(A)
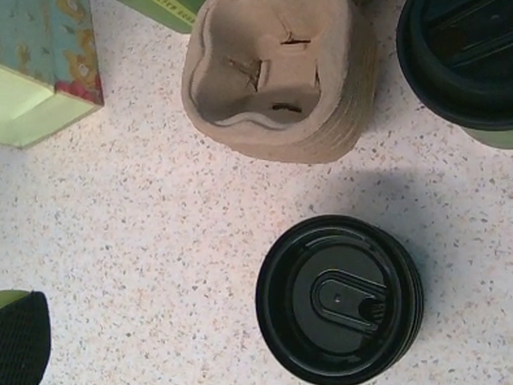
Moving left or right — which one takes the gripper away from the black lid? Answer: Left
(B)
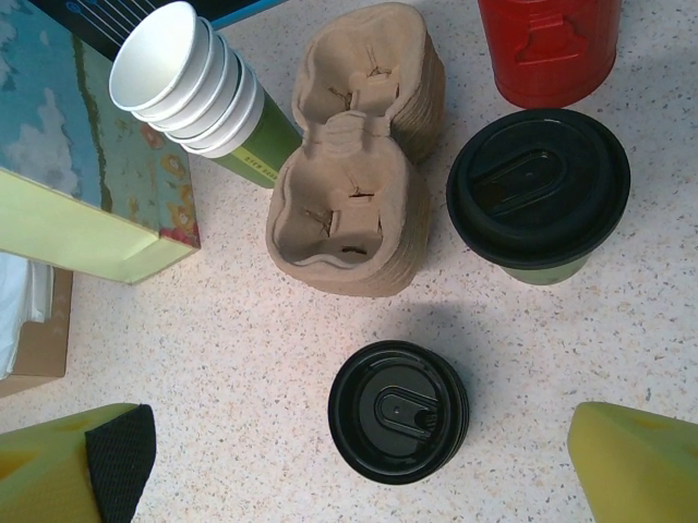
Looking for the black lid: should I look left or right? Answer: Right
